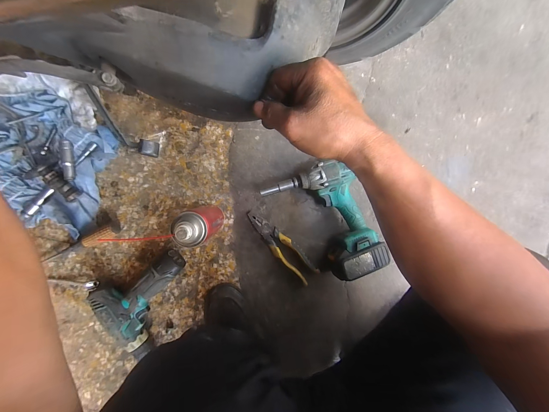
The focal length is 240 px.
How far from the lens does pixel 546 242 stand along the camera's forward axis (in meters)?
0.68

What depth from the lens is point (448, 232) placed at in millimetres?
201

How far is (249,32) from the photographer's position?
223 mm

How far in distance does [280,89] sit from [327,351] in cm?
55.7

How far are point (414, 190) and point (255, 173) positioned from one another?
356 mm

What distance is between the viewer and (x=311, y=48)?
10.12 inches

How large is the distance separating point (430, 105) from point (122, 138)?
673mm

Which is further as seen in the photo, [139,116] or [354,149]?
[139,116]

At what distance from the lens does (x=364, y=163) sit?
0.21 metres

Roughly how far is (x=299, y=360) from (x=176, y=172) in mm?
494

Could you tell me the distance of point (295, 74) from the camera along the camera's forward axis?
0.21 m

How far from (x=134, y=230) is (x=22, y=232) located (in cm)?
32.7

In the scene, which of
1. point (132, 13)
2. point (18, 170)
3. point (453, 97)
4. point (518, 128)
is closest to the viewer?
point (132, 13)

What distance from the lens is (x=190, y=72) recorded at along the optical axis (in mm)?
218

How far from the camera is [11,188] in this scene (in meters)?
0.47

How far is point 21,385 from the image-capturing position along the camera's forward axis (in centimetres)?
16.5

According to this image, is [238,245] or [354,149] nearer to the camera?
[354,149]

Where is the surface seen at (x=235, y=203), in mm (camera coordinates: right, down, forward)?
(-83, -5, 513)

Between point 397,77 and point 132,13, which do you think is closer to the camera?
point 132,13

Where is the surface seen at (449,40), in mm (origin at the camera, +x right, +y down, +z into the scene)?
(402, -380, 549)

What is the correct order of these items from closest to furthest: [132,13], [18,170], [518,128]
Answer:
[132,13], [18,170], [518,128]

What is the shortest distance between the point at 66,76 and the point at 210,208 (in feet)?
1.01

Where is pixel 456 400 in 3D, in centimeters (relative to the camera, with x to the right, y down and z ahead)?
(21.2, 22.6, 27.8)
